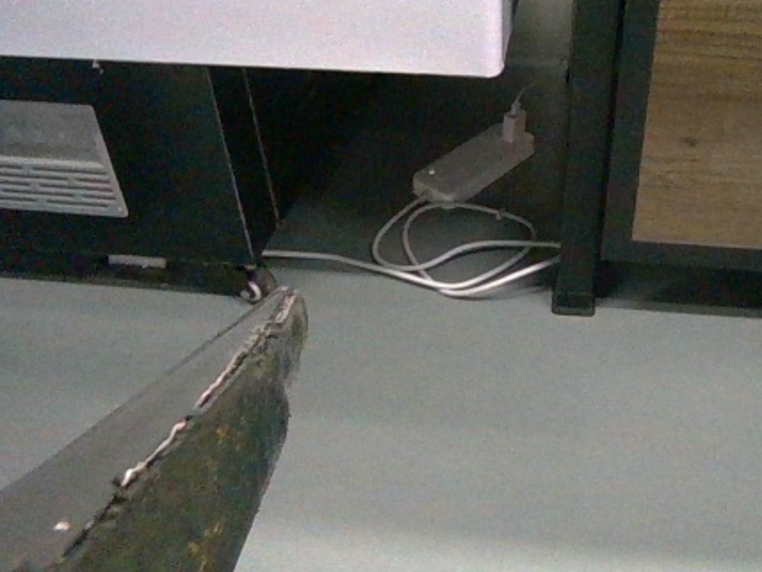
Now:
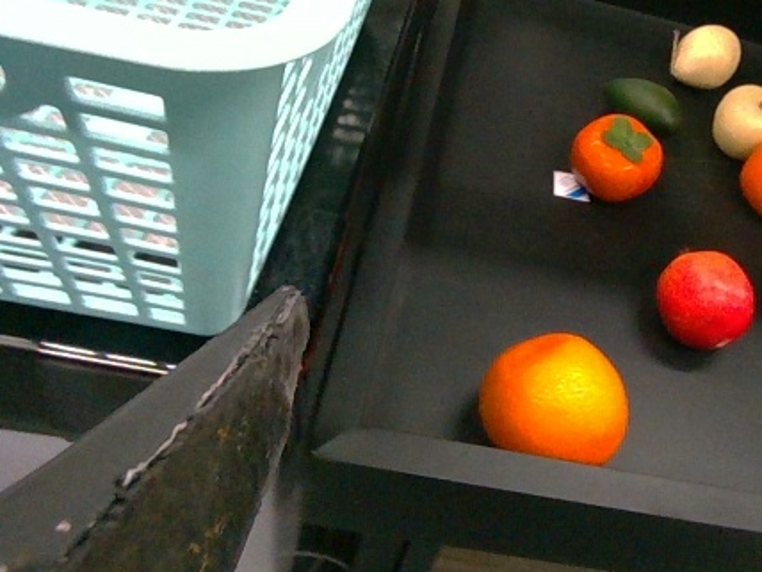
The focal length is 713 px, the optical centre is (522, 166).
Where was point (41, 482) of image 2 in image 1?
on the gripper
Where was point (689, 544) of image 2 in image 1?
out of view
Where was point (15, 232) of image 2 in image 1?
hidden
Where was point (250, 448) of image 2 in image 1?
on the gripper
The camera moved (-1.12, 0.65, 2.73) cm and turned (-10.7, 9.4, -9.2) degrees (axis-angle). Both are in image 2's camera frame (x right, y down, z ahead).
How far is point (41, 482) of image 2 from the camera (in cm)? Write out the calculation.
Match in image 1: it moves with the camera, so can't triangulate
Estimated depth ≈ 6.2 cm
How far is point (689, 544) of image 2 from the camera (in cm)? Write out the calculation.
Match in image 1: out of view, so can't triangulate
Estimated depth ≈ 42.8 cm
